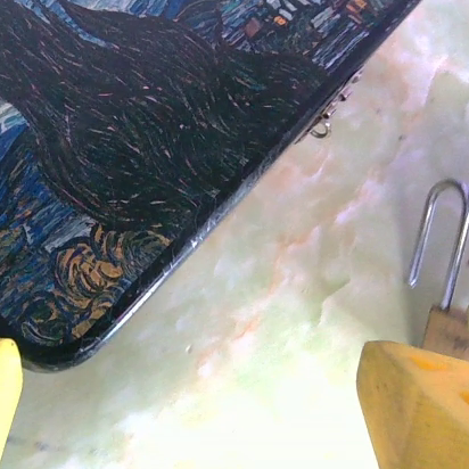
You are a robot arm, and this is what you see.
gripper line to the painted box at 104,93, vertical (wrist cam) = Up by 3.8 centimetres
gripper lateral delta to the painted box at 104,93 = Left by 2.3 centimetres
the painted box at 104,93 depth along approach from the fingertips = 4.7 centimetres
